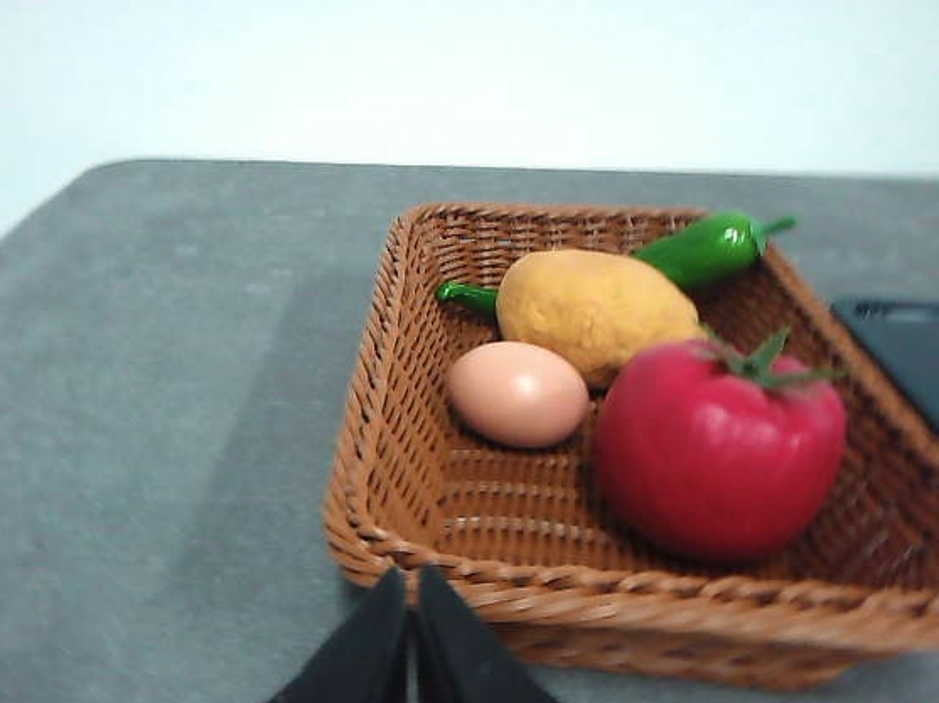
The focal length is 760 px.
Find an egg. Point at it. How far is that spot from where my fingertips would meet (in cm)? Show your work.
Where the fingertips would meet: at (418, 589), depth ~ 12.3 cm
Egg: at (518, 395), depth ~ 30.8 cm
Ahead = object depth - fingertip depth = 30.8 - 12.3 = 18.5 cm
Right of the fingertips ~ 4.2 cm
Down from the fingertips ~ -3.4 cm
Distance = sqrt(ahead**2 + right**2 + down**2) = sqrt(18.5**2 + 4.2**2 + (-3.4)**2) = 19.3 cm
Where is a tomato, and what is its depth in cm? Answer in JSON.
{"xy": [720, 445], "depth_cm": 23.6}
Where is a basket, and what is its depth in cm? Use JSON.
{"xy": [513, 523], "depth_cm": 29.2}
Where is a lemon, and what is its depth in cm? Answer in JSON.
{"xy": [592, 307], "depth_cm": 33.6}
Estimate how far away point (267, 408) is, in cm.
36.9
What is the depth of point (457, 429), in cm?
33.8
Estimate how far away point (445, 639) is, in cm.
9.6
